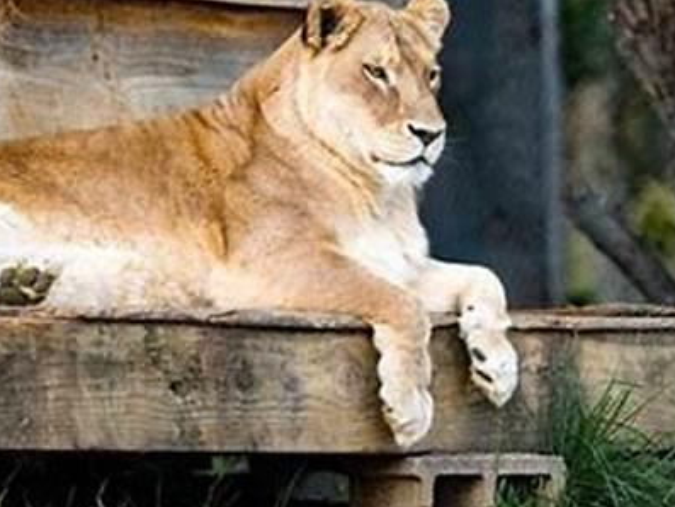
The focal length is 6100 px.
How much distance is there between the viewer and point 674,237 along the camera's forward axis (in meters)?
30.5

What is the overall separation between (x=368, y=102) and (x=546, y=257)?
4136mm

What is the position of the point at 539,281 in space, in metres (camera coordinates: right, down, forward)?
(0.58, 0.08, 17.49)

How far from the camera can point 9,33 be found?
567 inches

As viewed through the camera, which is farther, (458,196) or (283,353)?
(458,196)

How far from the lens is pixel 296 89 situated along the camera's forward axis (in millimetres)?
13583

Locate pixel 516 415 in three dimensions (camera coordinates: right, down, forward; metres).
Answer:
(0.38, 0.35, 13.05)

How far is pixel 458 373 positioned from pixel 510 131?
14.3 ft

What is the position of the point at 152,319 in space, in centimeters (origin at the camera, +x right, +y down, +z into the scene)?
(-37, 13, 1207)

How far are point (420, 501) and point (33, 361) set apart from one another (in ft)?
3.74

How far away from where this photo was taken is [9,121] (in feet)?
47.1

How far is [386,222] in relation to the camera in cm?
1352

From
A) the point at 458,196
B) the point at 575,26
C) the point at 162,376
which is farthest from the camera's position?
the point at 575,26

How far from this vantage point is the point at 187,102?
14776 mm

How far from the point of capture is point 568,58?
93.5ft

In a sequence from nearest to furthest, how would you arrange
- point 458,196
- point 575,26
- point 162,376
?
1. point 162,376
2. point 458,196
3. point 575,26

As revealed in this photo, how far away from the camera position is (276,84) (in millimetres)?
13723

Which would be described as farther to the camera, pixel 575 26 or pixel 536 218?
pixel 575 26

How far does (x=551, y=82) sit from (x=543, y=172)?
0.57 metres

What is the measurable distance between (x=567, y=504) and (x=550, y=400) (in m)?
0.36

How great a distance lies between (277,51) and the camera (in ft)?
45.6

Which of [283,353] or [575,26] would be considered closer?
[283,353]

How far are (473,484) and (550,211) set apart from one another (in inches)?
178
